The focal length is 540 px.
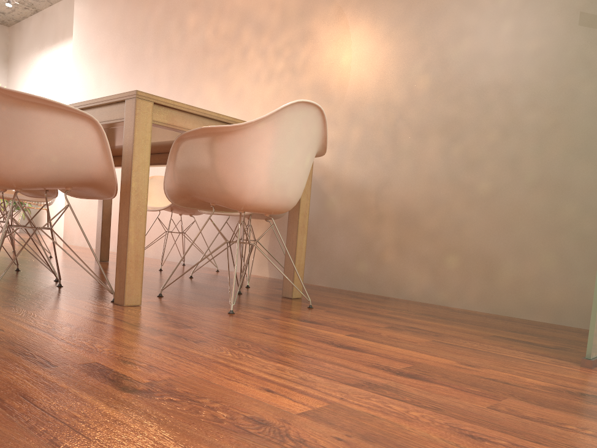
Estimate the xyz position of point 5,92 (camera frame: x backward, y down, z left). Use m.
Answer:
(-1.82, -0.43, 0.96)

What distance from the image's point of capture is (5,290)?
7.25 ft

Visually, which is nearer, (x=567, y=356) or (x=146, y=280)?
(x=567, y=356)

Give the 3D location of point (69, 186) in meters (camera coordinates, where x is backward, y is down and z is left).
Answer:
(-2.10, -0.14, 0.88)

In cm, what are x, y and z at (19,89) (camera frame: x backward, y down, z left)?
(-908, -219, 455)

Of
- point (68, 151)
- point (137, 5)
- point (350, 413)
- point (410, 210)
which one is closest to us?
point (350, 413)

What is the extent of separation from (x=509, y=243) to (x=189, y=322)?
178cm

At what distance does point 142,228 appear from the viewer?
2093 mm

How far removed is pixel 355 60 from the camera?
357 cm

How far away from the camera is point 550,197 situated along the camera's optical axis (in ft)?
8.83

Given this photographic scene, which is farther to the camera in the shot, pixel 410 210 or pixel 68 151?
pixel 410 210

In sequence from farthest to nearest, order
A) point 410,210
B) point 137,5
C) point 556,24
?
point 137,5 > point 410,210 > point 556,24

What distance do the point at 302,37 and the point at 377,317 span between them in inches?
91.7

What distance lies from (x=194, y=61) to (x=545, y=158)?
3.07 metres

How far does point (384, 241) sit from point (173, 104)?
5.34 feet

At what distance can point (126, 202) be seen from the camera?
207 centimetres

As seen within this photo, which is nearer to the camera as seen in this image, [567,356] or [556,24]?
[567,356]

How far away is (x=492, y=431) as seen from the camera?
0.96 m

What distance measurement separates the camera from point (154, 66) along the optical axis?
5.13m

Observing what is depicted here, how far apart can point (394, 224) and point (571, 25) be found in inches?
52.1

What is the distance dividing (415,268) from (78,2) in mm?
5110

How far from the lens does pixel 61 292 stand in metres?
2.28

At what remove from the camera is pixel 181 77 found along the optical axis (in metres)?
4.83
